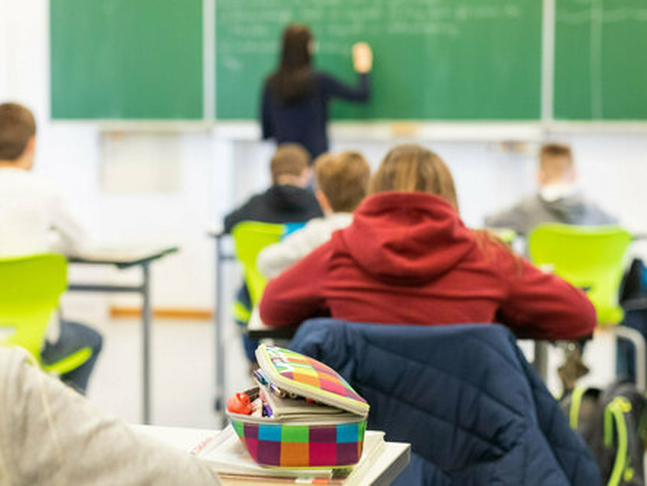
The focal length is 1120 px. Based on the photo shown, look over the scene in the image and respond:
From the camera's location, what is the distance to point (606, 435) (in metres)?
2.78

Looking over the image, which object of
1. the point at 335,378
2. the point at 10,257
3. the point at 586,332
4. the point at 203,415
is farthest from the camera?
the point at 203,415

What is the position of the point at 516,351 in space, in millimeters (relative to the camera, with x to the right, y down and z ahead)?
(363, 203, 2101)

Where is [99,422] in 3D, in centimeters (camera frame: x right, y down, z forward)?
(-21, 17, 103)

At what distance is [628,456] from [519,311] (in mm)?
613

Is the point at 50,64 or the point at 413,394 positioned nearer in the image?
the point at 413,394

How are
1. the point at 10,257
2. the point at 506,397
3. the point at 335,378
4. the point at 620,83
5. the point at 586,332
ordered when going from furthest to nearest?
the point at 620,83 > the point at 10,257 > the point at 586,332 > the point at 506,397 > the point at 335,378

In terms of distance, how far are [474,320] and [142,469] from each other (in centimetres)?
135

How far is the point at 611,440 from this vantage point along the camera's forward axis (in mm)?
2781

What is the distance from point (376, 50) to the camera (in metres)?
6.35

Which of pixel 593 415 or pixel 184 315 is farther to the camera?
pixel 184 315

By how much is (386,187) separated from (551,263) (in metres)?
1.99

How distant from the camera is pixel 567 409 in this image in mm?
2806

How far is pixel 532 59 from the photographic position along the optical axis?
20.2ft

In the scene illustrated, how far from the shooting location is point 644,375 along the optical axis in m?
4.44

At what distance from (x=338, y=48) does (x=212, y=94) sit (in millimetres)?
797

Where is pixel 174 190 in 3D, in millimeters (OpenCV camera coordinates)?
(-929, -326, 6924)

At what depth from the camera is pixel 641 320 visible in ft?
14.6

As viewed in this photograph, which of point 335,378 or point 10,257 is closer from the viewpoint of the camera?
point 335,378

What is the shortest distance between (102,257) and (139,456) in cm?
272

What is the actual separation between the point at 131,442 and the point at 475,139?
5.45m

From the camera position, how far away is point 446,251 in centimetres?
230

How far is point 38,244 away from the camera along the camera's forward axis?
11.6 ft
